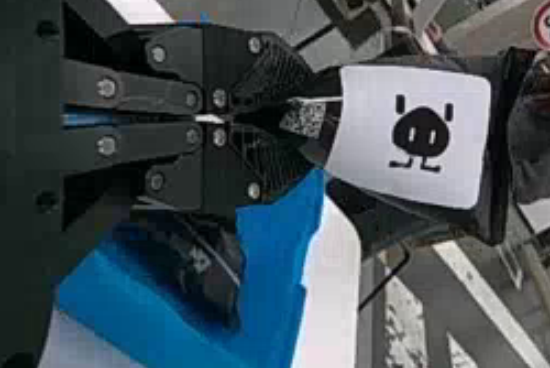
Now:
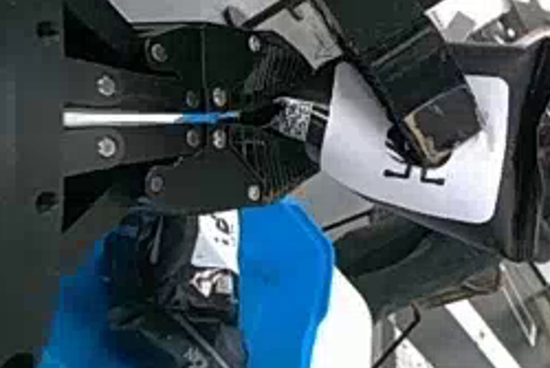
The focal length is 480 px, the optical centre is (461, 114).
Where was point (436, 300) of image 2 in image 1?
[424, 240]
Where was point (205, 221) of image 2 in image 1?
hidden
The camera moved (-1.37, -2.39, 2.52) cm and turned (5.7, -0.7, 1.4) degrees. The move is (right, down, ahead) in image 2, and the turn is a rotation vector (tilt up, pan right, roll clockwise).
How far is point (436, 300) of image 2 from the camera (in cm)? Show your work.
In image 1: (424, 240)
Lens distortion: small
With the camera's turn undone = (424, 240) rotated by (-5.7, 0.7, -1.4) degrees = (433, 293)
Parallax in y = 293 - 300 = -7 px, too small to triangulate
Depth ~ 200.7 cm
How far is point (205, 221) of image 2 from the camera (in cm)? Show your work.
In image 1: hidden, so can't triangulate
Depth ~ 39.6 cm
